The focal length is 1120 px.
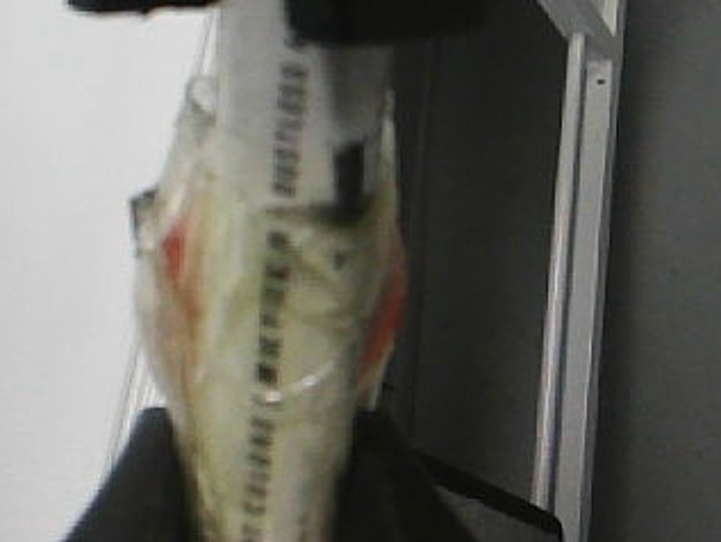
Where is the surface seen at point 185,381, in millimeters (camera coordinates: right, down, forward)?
(-16, 10, 100)

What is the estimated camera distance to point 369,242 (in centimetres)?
9.5

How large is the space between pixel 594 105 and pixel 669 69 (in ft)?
1.47

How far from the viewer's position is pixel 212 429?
98 millimetres

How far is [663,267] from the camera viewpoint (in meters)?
1.12

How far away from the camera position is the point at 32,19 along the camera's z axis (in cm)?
30.5

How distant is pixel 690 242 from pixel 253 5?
3.559ft

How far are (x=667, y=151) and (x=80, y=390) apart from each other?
0.96 m

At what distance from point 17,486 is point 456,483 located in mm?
288

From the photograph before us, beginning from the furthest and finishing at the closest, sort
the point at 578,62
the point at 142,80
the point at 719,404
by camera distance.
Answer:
the point at 719,404 > the point at 578,62 > the point at 142,80

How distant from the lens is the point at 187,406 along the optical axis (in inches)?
3.93

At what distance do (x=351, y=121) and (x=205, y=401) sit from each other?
0.092ft

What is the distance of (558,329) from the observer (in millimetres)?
713

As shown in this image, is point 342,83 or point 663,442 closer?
point 342,83

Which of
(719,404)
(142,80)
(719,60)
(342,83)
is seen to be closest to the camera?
(342,83)

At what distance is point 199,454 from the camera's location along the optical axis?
0.10m

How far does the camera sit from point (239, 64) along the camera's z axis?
0.09 meters

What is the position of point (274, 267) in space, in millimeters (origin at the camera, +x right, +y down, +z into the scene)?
(-7, 0, 93)

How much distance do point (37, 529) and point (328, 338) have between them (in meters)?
0.21

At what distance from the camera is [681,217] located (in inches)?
44.61

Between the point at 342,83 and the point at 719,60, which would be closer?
the point at 342,83

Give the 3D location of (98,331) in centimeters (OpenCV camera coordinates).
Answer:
(-7.0, 1.6, 29.7)
